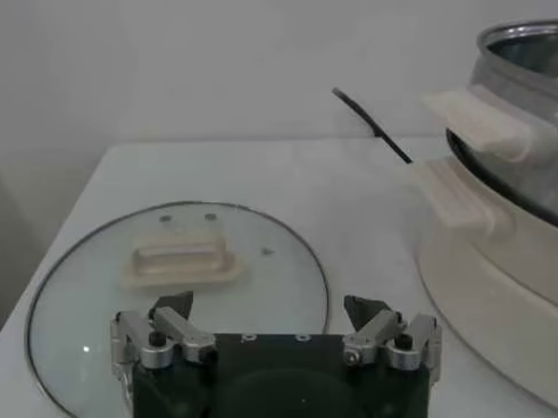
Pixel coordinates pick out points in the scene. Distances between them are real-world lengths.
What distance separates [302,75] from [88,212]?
1.196ft

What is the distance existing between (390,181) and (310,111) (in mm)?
171

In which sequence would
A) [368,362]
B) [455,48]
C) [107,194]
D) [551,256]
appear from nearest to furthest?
[368,362], [551,256], [107,194], [455,48]

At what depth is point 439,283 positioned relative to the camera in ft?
1.156

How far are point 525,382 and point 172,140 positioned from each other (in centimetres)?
53.4

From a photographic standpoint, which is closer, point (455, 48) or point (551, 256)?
point (551, 256)

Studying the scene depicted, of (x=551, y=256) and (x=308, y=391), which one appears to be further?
(x=551, y=256)

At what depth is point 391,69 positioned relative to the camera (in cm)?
58.4

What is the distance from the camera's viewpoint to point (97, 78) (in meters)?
0.535

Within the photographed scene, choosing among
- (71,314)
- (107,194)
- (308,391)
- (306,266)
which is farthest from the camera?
(107,194)

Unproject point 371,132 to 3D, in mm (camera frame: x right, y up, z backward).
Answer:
(153, 128, -641)

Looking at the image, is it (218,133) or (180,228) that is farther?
(218,133)

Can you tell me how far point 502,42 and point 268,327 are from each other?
315 millimetres

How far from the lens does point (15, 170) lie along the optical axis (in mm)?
595

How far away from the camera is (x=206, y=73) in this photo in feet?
1.810

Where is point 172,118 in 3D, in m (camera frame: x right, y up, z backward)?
(-0.171, 0.144, -0.584)

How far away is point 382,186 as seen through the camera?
0.528m

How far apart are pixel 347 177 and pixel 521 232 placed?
298mm

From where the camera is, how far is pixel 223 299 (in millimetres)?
351

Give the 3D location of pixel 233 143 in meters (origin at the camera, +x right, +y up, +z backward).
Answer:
(-0.075, 0.106, -0.603)

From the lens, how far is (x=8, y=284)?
28.59 inches

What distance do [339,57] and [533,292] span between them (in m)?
0.418

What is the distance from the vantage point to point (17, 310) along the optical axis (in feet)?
1.068
